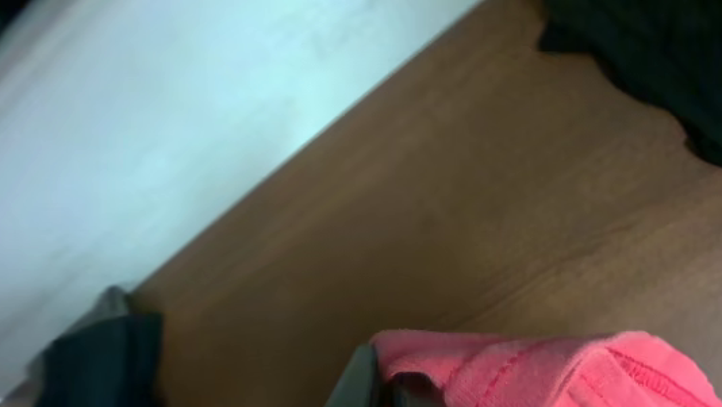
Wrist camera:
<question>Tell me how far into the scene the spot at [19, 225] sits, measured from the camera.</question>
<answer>67.9 centimeters</answer>
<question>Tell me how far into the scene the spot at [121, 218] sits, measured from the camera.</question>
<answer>74.8 centimeters</answer>
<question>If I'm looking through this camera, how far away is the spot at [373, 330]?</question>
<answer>60.5 centimeters</answer>
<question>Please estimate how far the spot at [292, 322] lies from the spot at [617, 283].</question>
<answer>45.0 centimeters</answer>
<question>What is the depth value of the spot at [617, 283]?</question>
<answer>47.4 centimeters</answer>
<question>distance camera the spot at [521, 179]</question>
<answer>56.8 centimeters</answer>
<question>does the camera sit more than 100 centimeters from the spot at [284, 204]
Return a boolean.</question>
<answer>False</answer>
